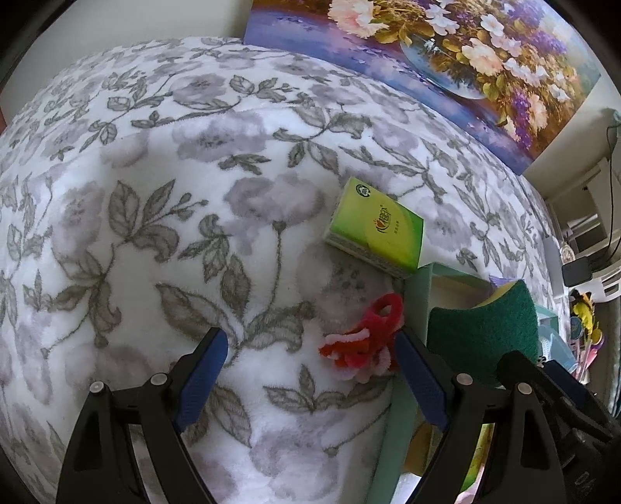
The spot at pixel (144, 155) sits 13.9 cm from the camera.
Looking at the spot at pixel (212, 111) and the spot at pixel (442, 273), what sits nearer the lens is the spot at pixel (442, 273).
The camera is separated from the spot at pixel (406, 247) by 14.6 cm.
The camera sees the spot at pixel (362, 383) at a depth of 13.2 cm.
